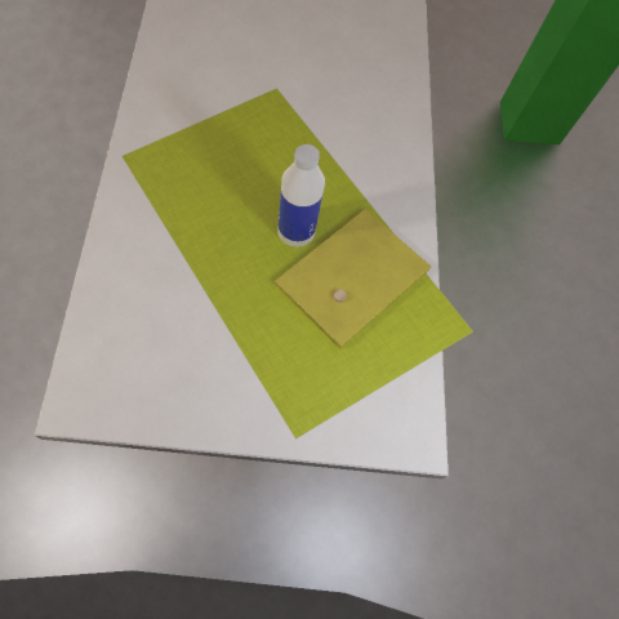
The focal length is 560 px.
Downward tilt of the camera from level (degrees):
65 degrees
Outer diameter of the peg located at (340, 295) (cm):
1.7 centimetres
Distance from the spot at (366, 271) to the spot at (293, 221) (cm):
13.1 centimetres
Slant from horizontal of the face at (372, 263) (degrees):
0 degrees
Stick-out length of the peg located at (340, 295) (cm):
0.7 centimetres
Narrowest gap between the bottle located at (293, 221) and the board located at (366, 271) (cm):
1.7 centimetres
